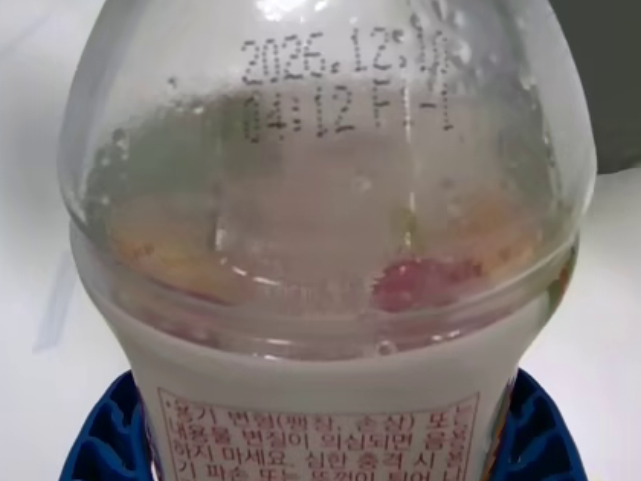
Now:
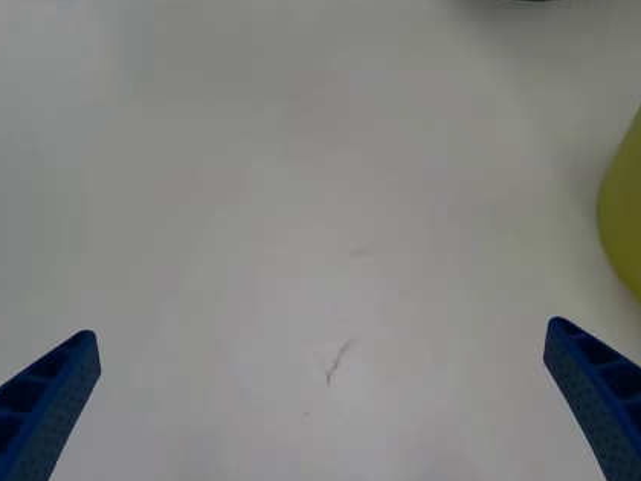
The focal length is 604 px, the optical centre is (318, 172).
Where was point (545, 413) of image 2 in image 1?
out of view
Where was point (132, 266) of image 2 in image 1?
out of view
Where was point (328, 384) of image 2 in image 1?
out of view
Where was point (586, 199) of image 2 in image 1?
out of view
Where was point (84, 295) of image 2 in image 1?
out of view
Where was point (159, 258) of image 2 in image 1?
out of view
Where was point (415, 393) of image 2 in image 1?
out of view
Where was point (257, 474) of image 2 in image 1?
out of view
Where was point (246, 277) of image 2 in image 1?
out of view
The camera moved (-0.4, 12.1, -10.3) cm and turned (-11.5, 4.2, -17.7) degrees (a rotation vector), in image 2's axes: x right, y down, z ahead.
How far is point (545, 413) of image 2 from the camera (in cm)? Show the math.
In image 1: out of view, so can't triangulate
Depth by eye ~ 33.8 cm
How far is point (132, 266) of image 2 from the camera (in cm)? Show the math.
In image 1: out of view, so can't triangulate
Depth by eye ~ 37.6 cm
